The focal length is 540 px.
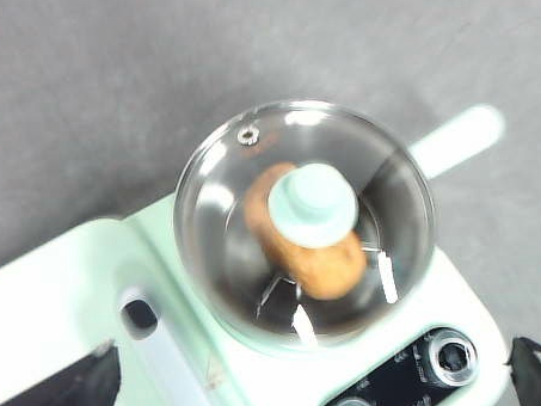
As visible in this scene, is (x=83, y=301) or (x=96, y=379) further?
(x=83, y=301)

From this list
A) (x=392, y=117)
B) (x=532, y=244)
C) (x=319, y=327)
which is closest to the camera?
(x=319, y=327)

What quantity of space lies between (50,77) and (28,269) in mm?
219

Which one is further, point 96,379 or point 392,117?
point 392,117

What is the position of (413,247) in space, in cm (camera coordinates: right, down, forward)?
(8.5, 2.6, 31.5)

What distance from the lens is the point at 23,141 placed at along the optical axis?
19.40 inches

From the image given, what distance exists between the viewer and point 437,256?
404mm

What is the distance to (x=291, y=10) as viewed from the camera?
54.6 cm

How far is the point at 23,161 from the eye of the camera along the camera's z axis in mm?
486

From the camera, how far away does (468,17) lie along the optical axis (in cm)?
54.7

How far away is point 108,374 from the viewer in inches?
4.67

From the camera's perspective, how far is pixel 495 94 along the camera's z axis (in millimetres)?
517

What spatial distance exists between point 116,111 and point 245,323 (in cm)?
28.3

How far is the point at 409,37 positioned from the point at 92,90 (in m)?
0.304

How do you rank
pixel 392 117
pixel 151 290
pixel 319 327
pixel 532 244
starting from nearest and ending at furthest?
1. pixel 319 327
2. pixel 151 290
3. pixel 532 244
4. pixel 392 117

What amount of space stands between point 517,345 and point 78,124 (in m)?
0.454

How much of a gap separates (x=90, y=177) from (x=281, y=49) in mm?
213

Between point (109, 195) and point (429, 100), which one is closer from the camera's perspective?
point (109, 195)

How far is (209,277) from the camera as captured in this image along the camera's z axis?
30.8 centimetres

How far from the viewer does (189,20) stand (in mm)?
539

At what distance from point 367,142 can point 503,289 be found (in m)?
0.214

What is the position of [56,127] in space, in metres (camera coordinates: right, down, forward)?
(-0.186, -0.066, 0.498)

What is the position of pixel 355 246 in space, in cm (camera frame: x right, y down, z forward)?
(5.2, 2.7, 32.6)
